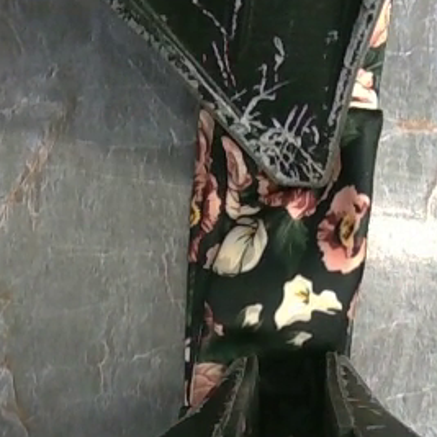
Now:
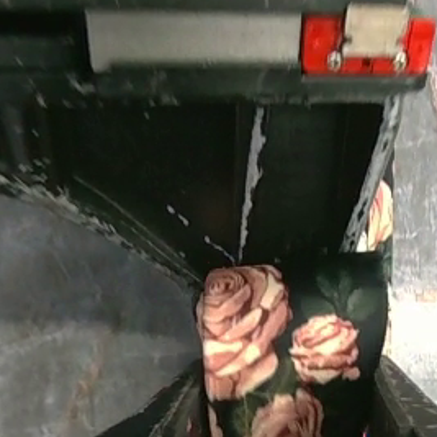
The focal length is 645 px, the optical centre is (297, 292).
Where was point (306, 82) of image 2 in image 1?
moved
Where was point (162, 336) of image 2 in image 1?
[120, 127]
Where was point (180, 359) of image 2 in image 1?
[138, 153]
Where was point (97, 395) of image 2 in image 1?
[44, 180]
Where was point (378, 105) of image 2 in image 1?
moved
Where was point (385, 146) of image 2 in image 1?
moved
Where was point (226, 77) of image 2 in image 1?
moved
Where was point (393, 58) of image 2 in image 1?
moved
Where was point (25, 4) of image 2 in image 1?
out of view
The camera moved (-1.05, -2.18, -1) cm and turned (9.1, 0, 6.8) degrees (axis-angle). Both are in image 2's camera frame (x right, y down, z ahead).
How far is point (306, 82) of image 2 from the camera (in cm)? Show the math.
Match in image 1: it moved, so can't triangulate
Estimated depth ≈ 9.3 cm
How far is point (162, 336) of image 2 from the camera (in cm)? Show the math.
Match in image 1: (120, 127)
Lens distortion: small
Without the rotation = (120, 127) rotated by (-9.1, 0, -6.8) degrees = (112, 254)
Disparity in y = 254 - 336 = -82 px
Pixels from centre = 254 - 292 = -38 px
Depth = (focal length × move down - pixels from centre × move ahead) / disparity = (645 × (-2.18) - (-38) × (-1)) / (-82) = (-1406.1 - 38) / (-82) = -1444.1 / (-82) = 17.6 cm
